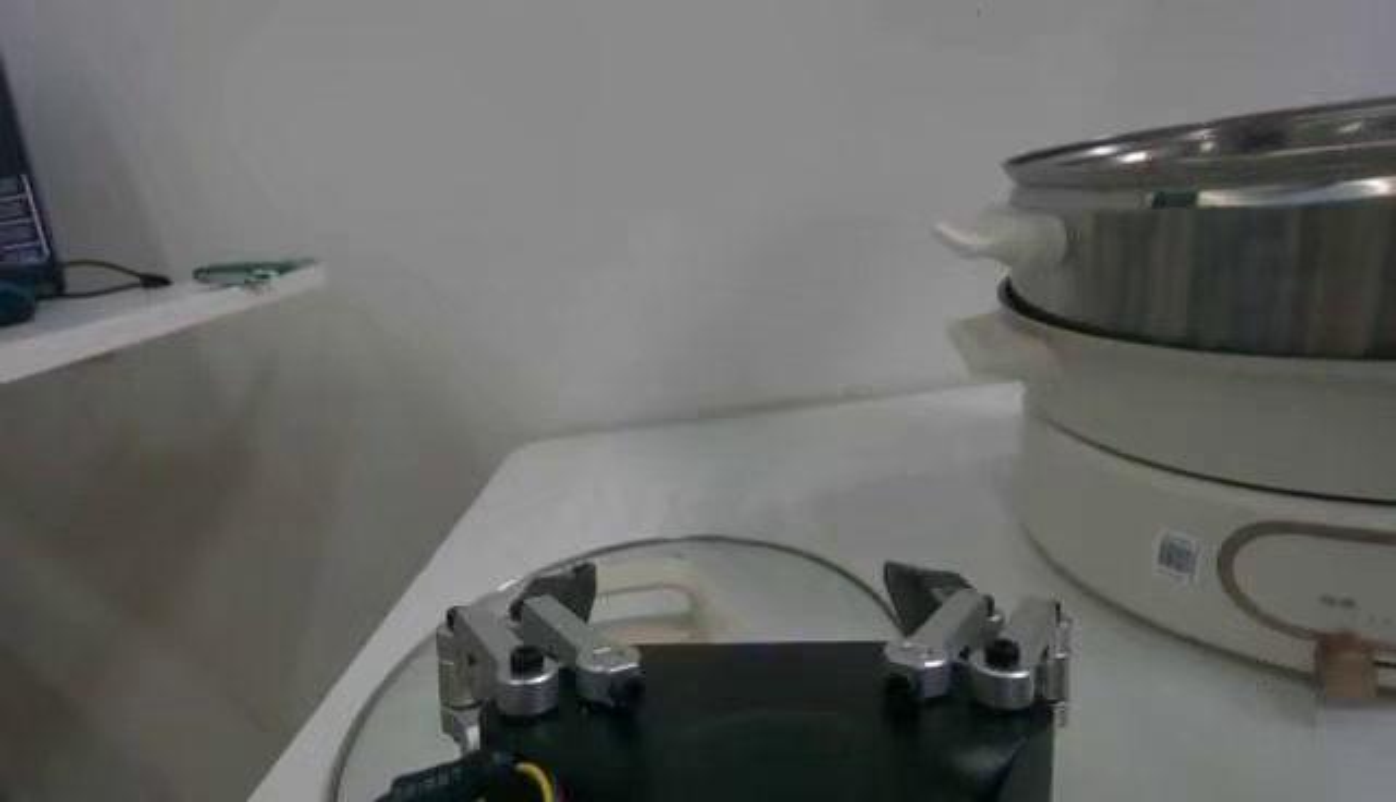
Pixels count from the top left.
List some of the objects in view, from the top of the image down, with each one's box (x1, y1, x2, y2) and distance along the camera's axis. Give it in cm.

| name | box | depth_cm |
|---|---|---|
| stainless steel steamer pot | [938, 98, 1396, 360] | 25.2 |
| white electric cooker | [936, 98, 1396, 700] | 27.9 |
| glass pot lid | [329, 536, 896, 802] | 33.3 |

